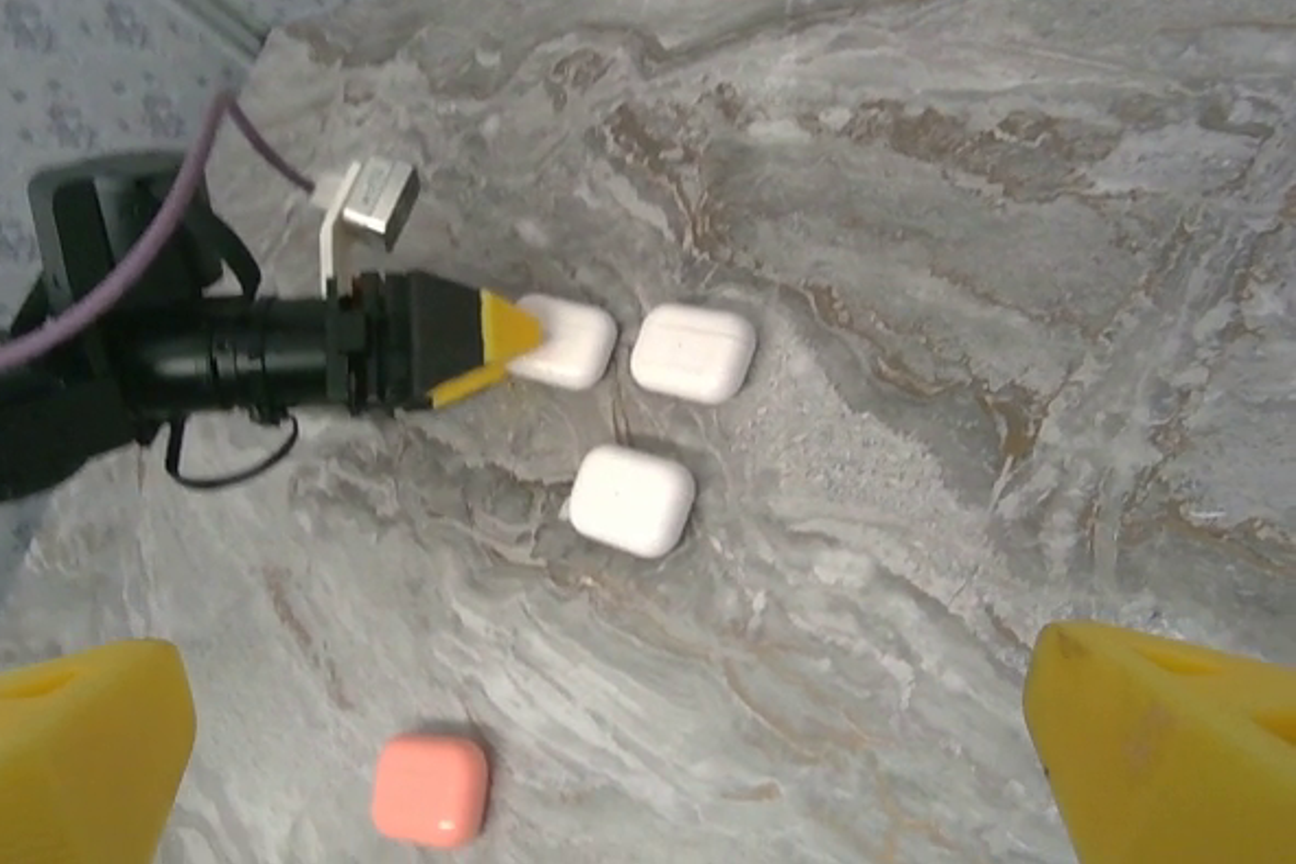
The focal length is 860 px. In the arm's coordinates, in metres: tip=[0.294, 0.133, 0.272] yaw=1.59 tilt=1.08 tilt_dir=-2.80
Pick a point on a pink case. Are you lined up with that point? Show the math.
Pink case: pixel (432, 788)
Spot straight below the gripper: (1009, 794)
Error right in the picture ≈ -0.236 m
Error up in the picture ≈ 0.014 m
Picture right, in the arm's axes = (cos(yaw), sin(yaw)) = (cos(1.59), sin(1.59)) = (-0.019, 1.000)
Picture up, in the arm's axes = (-sin(yaw), cos(yaw)) = (-1.000, -0.019)
Move = error right × picture right + error up × picture up = -0.236 × (-0.019, 1.000) + 0.014 × (-1.000, -0.019) = (-0.010, -0.236) m
New position = tip + move = (0.294, 0.133) + (-0.010, -0.236) = (0.284, -0.103) m
Length of the move = √((-0.010)² + (-0.236)²) = 0.236 m
Lined up (within 0.02 m)? 0.236 ≥ 0.02, so no
